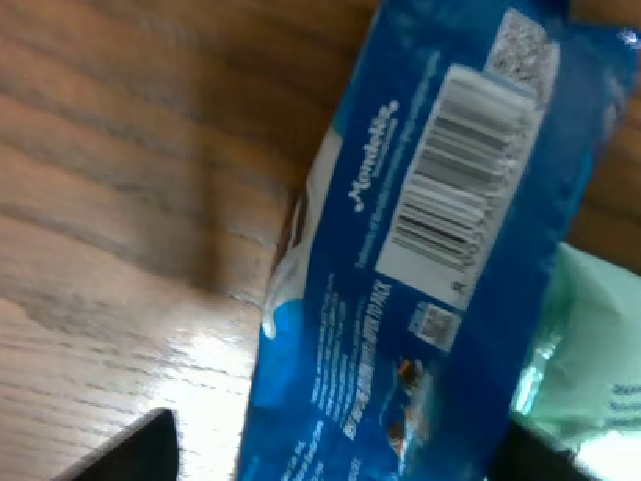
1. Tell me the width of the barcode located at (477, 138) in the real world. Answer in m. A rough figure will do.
About 0.02 m
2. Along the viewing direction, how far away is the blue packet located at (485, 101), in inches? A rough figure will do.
About 3 in
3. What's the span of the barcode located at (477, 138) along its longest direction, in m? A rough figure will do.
About 0.04 m
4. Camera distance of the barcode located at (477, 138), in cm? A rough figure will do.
About 8 cm
